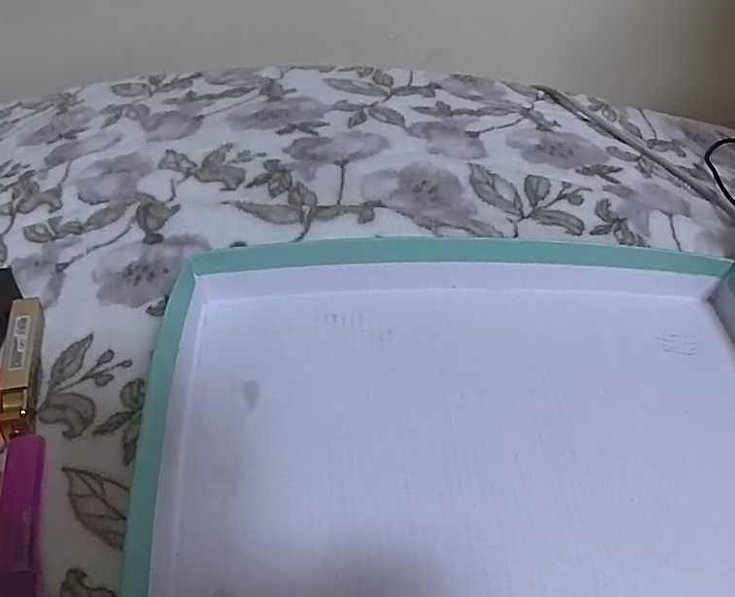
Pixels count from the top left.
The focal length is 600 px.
Question: the depth at the teal-rimmed tray @ (x=159, y=418)? [m]
Answer: 0.220

Question: Give the depth of point (x=147, y=449) relative to the camera. [m]
Answer: 0.206

Question: how far away is the purple bar @ (x=19, y=520) from the camera in this shot
[m]
Answer: 0.203

Question: Pick the farther one: point (x=541, y=26) or point (x=607, y=455).
Answer: point (x=541, y=26)

Question: Range to point (x=668, y=326)? [m]
Answer: 0.289

